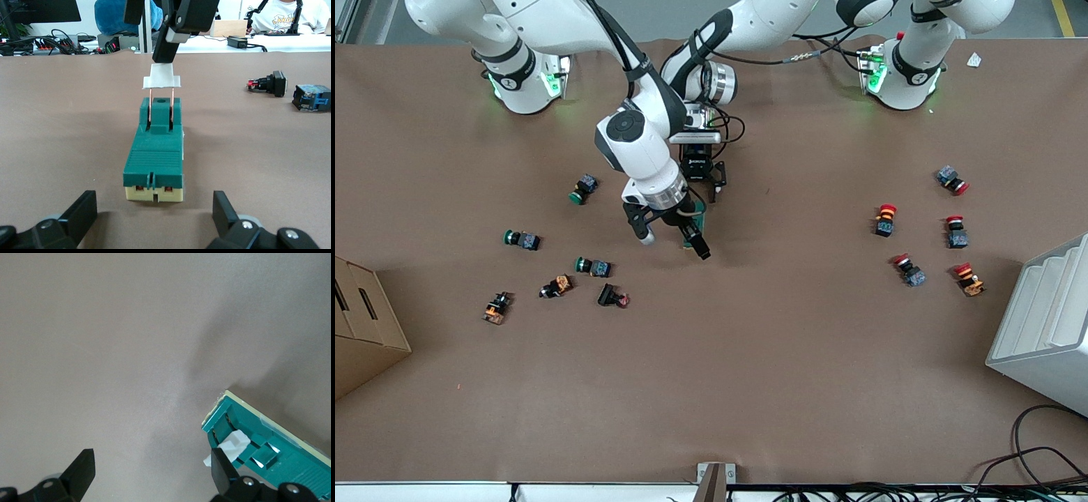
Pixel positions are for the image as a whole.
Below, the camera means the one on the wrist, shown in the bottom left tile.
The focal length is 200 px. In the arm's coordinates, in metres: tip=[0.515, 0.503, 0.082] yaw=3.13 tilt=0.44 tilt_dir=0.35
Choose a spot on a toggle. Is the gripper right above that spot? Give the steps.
Toggle: pixel (233, 443)
Where the gripper would land: (184, 412)
Gap right in the image ~ 0.060 m
Gap up in the image ~ 0.004 m
Image right, in the arm's axes = (cos(yaw), sin(yaw)) = (cos(3.13), sin(3.13)) = (-1.000, 0.012)
Image up, in the arm's axes = (-sin(yaw), cos(yaw)) = (-0.012, -1.000)
Move = gap right * image right + gap up * image up = 0.060 * (-1.000, 0.012) + 0.004 * (-0.012, -1.000) = (-0.060, -0.003) m
Goal = tip + move = (0.515, 0.503) + (-0.060, -0.003) = (0.455, 0.500) m
Distance to move = sqrt((-0.060)**2 + (-0.003)**2) = 0.060 m
Lined up (within 0.02 m)? 0.060 >= 0.02, so no
